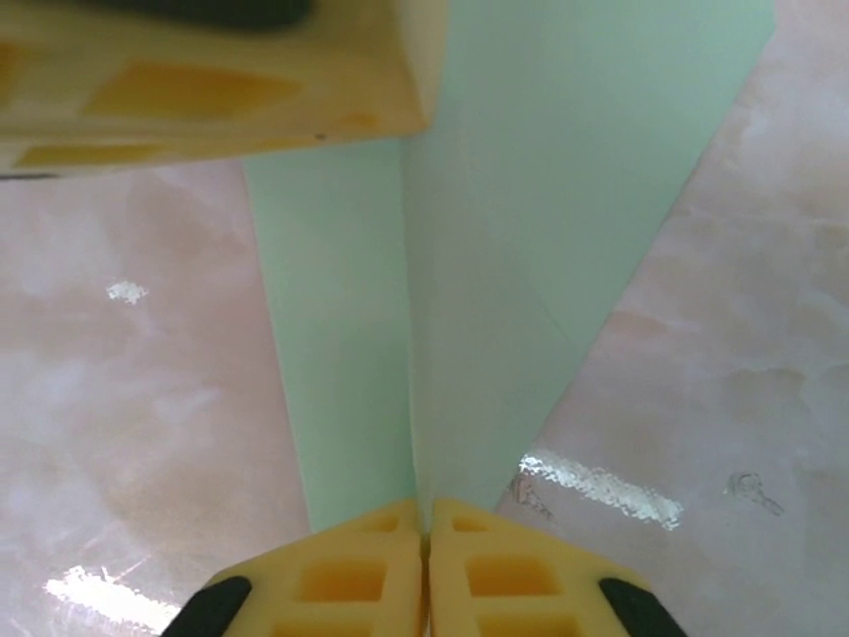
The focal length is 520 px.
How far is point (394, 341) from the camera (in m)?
0.126
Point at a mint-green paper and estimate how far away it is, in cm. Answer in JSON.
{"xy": [581, 106], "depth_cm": 13.3}
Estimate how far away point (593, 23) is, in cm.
13.6
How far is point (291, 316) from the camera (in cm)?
12.3
